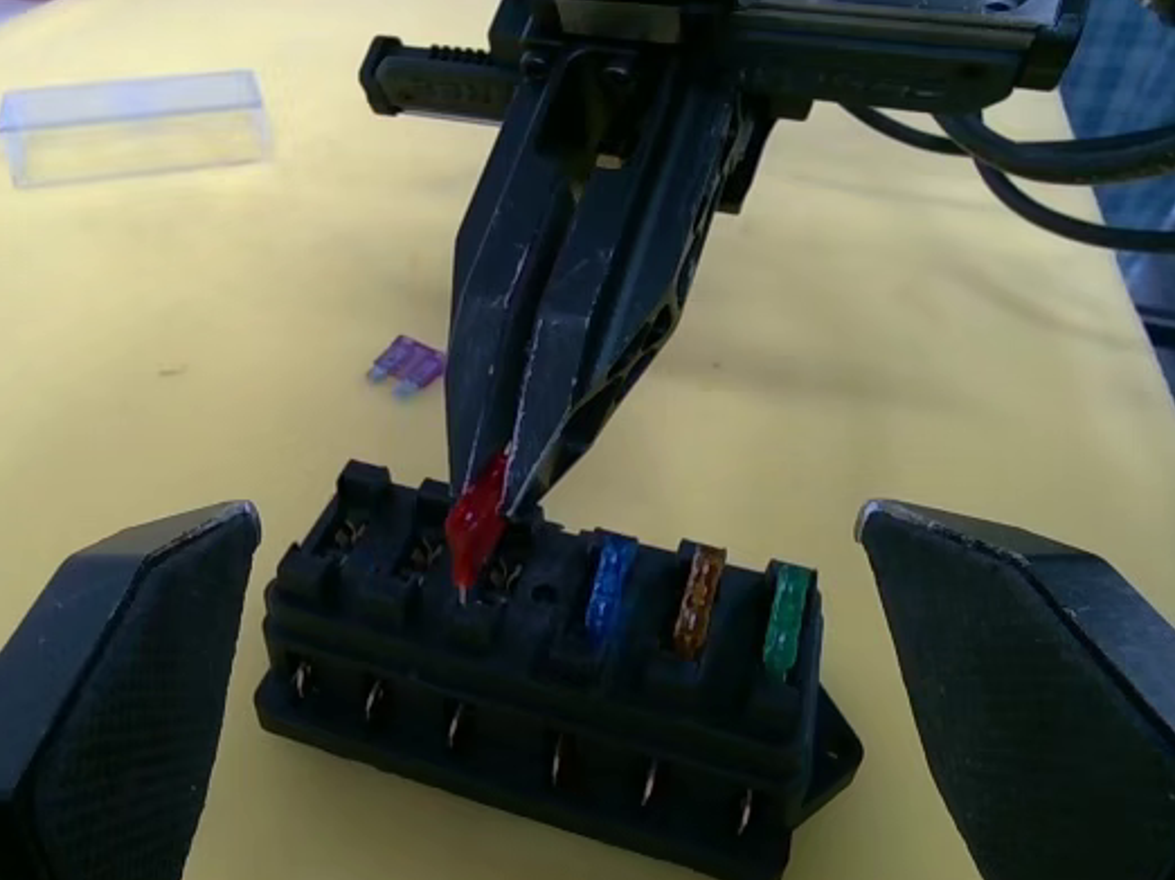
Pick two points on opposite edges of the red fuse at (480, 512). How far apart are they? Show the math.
True size ≈ 2.0 cm
Edges: (452, 569), (510, 455)
Apparent size = sqrt((510 - 452)^2 + (569 - 455)^2) = 128 px
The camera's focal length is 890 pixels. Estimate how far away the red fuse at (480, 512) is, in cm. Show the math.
Distance from the camera = focal length * true size / apparent size = 890 * 2.0 / 128 = 13.9 cm
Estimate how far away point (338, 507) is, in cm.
16.1
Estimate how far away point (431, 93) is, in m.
0.173
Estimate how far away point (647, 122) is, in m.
0.140
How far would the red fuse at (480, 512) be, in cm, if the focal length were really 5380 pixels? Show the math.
Distance from the camera = focal length * true size / apparent size = 5380 * 2.0 / 128 = 84.1 cm
